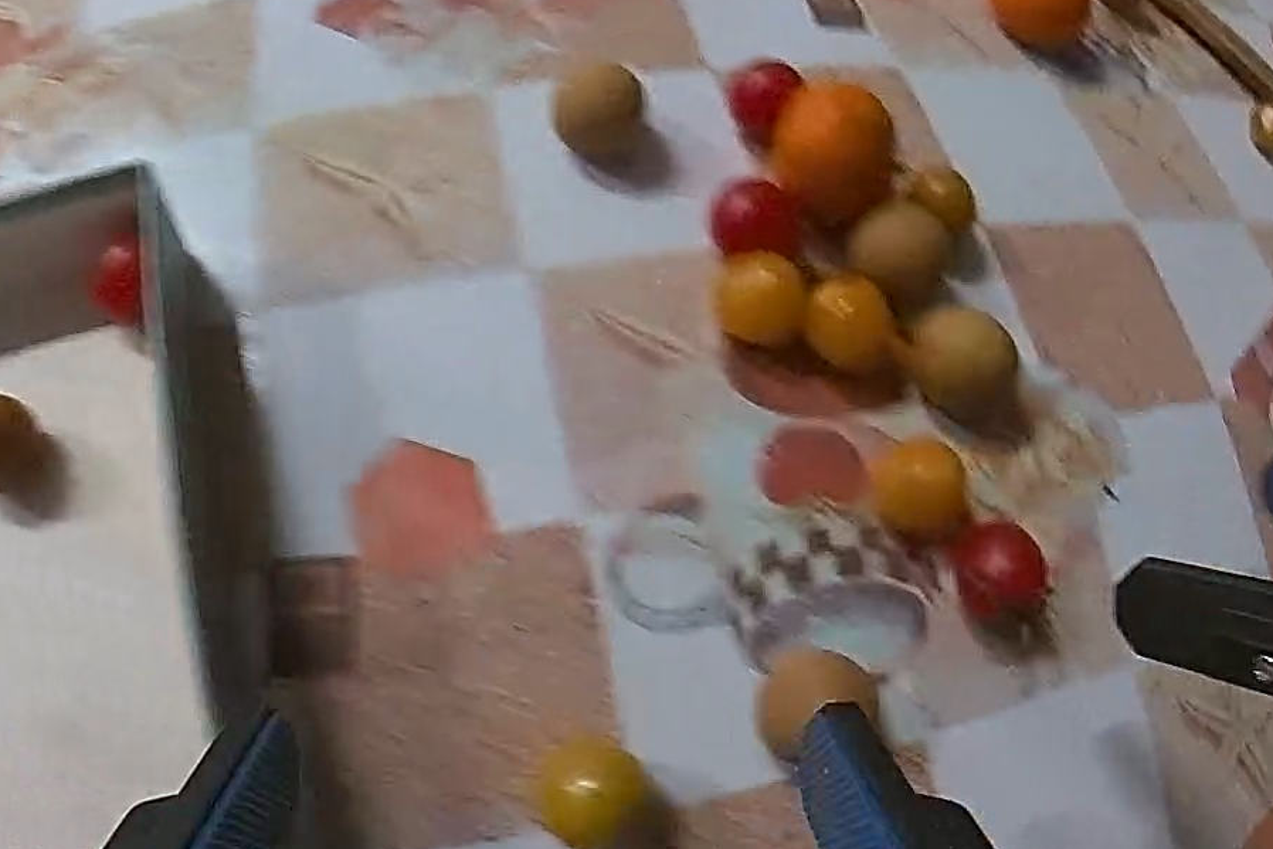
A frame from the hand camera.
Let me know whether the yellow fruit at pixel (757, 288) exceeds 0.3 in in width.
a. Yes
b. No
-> a
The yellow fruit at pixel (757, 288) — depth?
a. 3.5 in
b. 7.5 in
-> b
